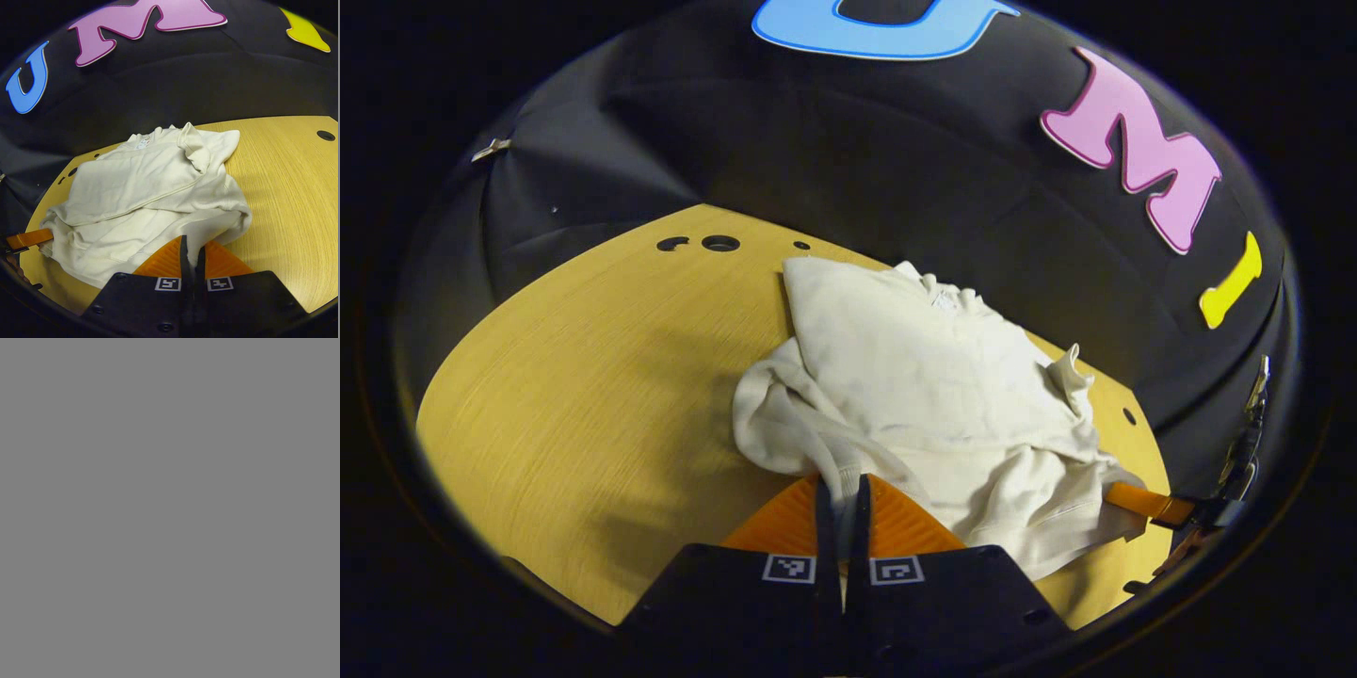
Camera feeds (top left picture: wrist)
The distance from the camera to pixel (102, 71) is 11.8 inches.
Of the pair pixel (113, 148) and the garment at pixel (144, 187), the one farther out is pixel (113, 148).
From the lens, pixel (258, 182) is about 9.0 inches away.
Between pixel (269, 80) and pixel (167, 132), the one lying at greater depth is pixel (167, 132).
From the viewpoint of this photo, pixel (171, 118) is 17.9 inches away.
